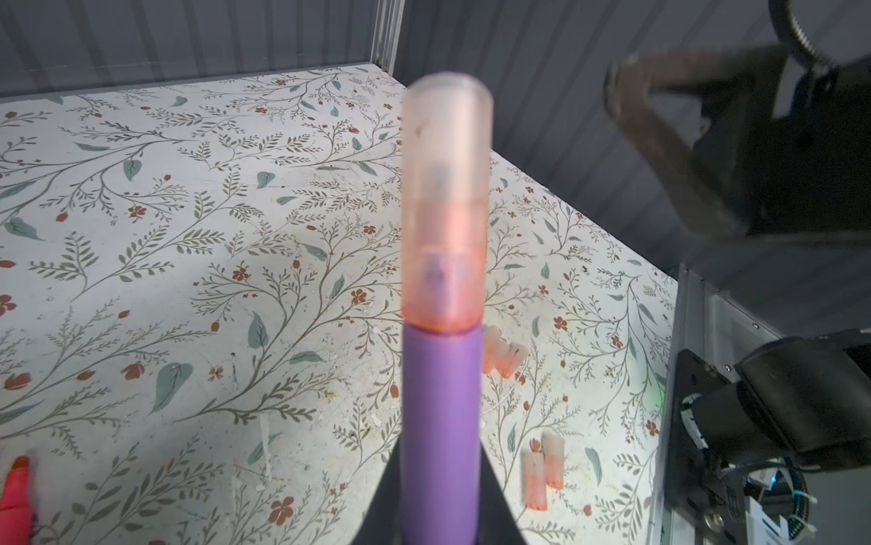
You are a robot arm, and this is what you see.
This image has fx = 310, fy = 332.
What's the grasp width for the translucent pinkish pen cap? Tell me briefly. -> 1.4 cm, roughly.
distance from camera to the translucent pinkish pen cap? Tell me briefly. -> I'd say 4.6 cm.
